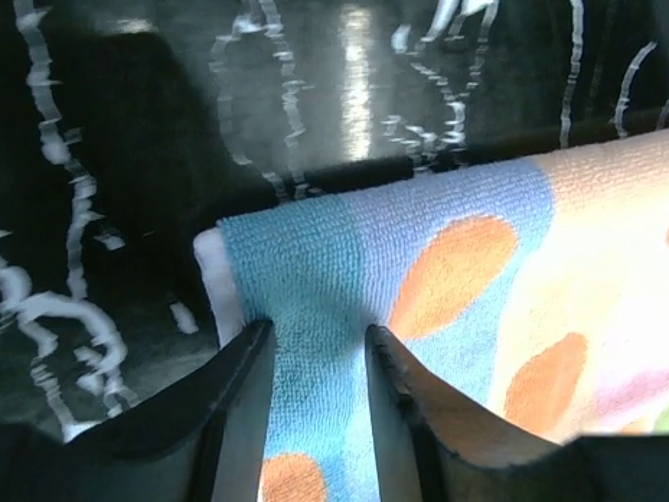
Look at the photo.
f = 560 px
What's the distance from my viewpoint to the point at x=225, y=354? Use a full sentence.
The point at x=225, y=354 is at a depth of 11.6 cm.
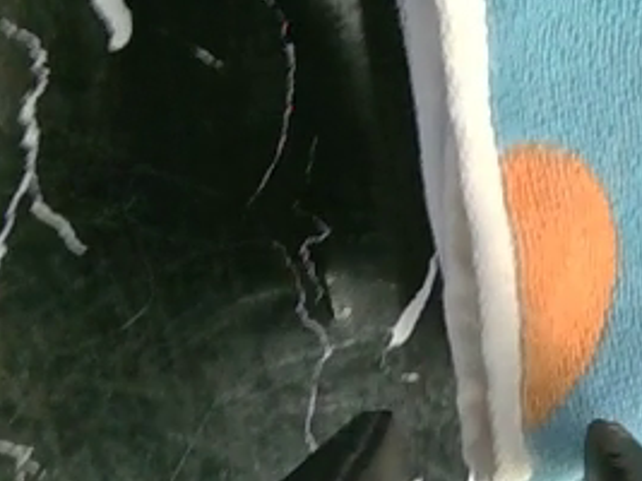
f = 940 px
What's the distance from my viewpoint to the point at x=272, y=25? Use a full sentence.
The point at x=272, y=25 is at a depth of 14.5 cm.
